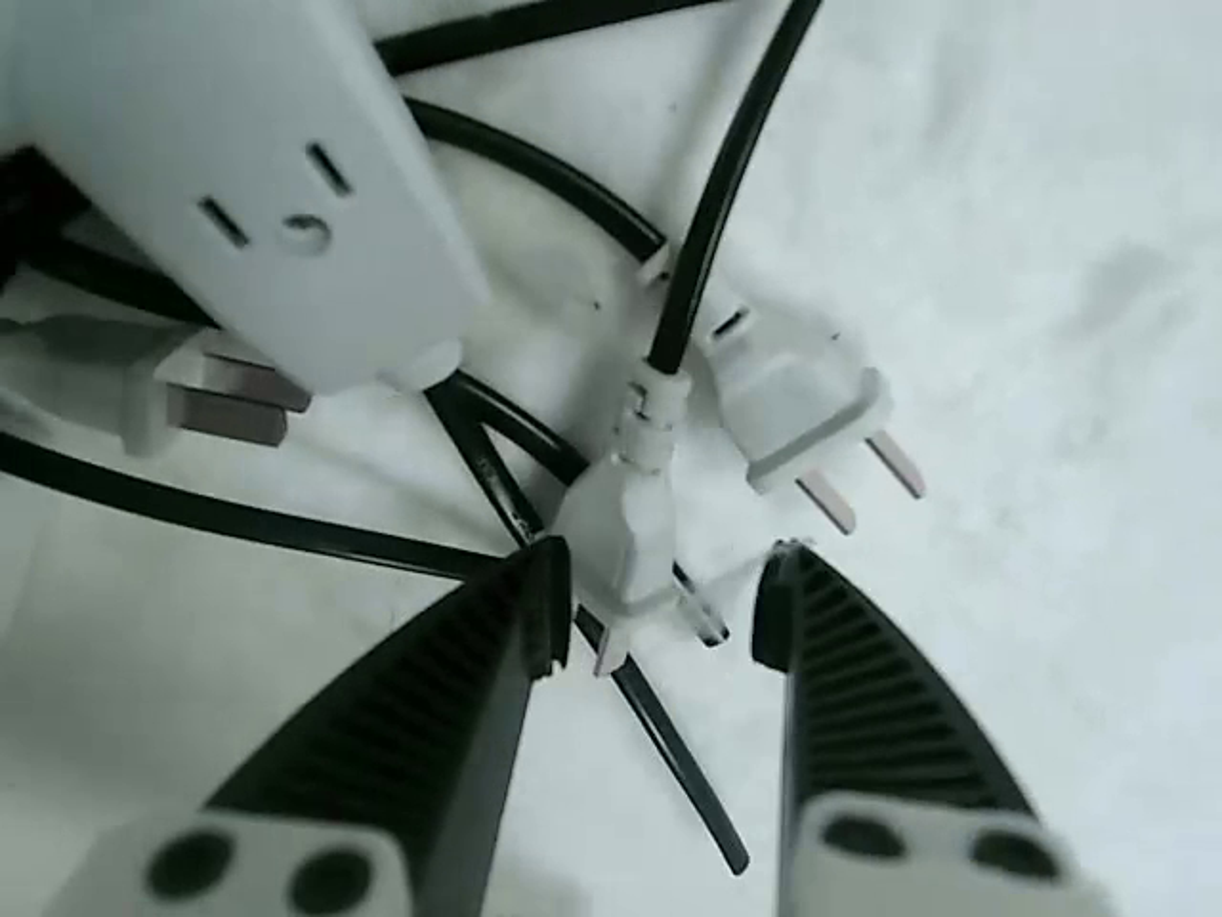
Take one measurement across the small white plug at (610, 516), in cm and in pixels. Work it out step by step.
Actual size ≈ 1.8 cm
Opposite edges: (559, 513), (675, 521)
Apparent size = √((675 - 559)² + (521 - 513)²) = 116 px
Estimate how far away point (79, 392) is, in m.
0.110
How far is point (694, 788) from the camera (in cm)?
17.3
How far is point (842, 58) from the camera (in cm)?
10.7
